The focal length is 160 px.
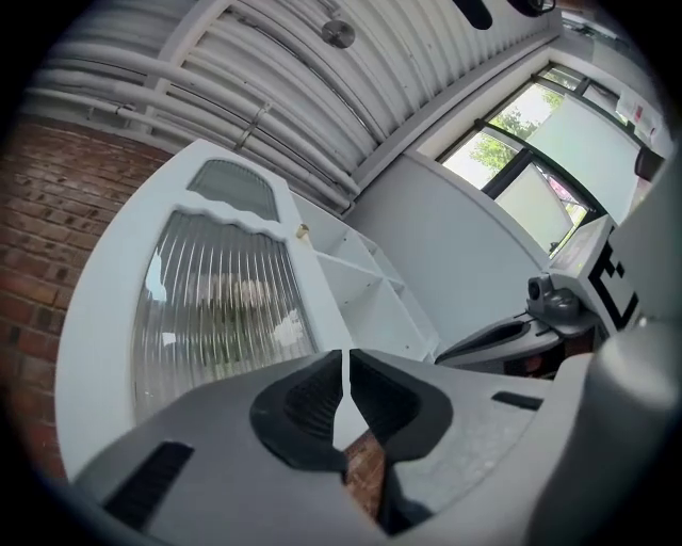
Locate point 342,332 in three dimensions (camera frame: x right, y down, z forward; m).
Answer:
(0.001, 0.089, 0.225)

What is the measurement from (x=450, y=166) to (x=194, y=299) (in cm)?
212.6

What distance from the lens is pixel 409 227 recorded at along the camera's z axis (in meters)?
1.230

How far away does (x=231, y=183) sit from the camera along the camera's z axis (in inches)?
10.87

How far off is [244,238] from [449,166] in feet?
6.681

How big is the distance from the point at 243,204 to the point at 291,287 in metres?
0.190

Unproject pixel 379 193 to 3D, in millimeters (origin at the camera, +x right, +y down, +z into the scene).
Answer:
(373, -763, 1482)

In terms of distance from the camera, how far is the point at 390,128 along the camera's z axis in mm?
1306

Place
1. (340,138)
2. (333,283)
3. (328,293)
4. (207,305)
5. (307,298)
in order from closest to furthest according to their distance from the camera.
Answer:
(207,305), (307,298), (328,293), (333,283), (340,138)

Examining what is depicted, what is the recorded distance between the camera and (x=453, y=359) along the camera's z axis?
0.371 ft

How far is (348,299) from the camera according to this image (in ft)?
2.197

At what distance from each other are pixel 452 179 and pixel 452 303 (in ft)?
3.184

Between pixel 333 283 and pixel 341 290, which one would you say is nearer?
pixel 333 283

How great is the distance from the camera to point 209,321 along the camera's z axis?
121 mm

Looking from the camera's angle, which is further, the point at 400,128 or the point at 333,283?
the point at 400,128

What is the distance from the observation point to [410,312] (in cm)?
79.7

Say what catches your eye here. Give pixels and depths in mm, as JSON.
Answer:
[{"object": "door", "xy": [212, 310], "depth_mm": 130}]

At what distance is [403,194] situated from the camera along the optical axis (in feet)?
4.327
